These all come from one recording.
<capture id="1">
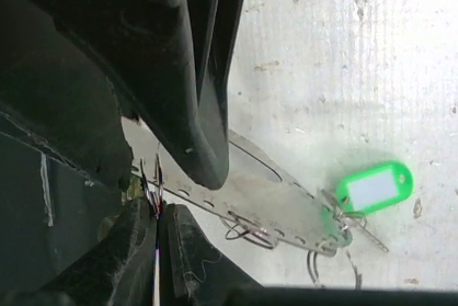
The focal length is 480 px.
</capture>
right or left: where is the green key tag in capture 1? Right
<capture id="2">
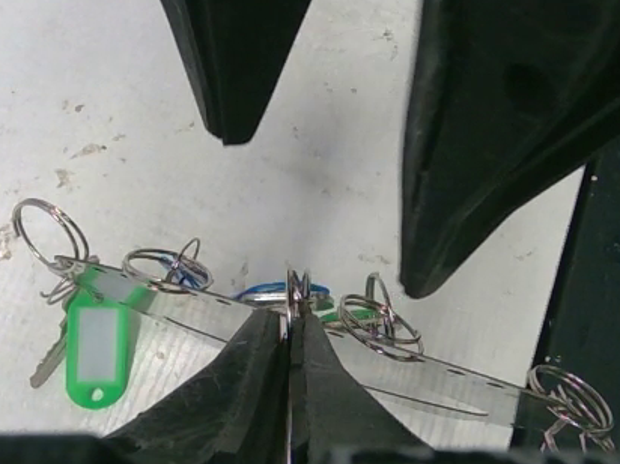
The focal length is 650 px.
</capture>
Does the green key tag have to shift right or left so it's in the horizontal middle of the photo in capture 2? Right
